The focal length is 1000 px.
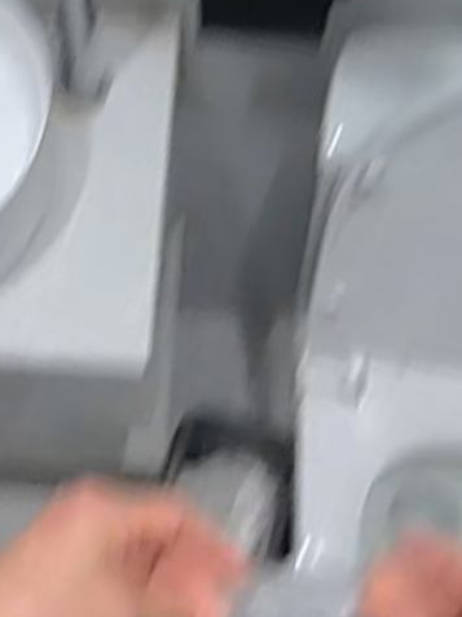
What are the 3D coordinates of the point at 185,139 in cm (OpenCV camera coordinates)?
(-5.6, -20.7, 122.0)

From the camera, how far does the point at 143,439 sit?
3.904 feet

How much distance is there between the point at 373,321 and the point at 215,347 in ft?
1.422

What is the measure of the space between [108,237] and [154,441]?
1.271ft

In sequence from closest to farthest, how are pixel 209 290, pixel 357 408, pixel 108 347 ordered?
pixel 108 347 → pixel 357 408 → pixel 209 290

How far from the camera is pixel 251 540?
1.288 meters

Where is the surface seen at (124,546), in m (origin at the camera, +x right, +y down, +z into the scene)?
(-0.045, 0.101, 0.426)

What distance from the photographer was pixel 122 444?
3.880ft

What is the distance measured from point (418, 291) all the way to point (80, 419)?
0.419 metres

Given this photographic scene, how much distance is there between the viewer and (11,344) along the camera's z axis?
0.826m

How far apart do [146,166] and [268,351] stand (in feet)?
2.064

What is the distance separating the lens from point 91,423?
3.875 feet

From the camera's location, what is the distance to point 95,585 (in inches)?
16.08

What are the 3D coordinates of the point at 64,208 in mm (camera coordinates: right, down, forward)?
(-151, -90, 893)

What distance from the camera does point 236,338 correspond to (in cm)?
148.5

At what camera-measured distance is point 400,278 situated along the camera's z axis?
1.063 meters

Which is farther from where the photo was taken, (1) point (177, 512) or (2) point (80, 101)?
(2) point (80, 101)

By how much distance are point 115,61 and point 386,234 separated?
32.0 cm

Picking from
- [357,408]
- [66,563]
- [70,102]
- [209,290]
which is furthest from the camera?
[209,290]

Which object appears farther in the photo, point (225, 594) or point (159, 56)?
point (159, 56)

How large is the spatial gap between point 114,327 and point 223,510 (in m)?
0.518

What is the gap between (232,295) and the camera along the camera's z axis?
146.3cm

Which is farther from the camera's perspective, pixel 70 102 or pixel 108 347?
pixel 70 102
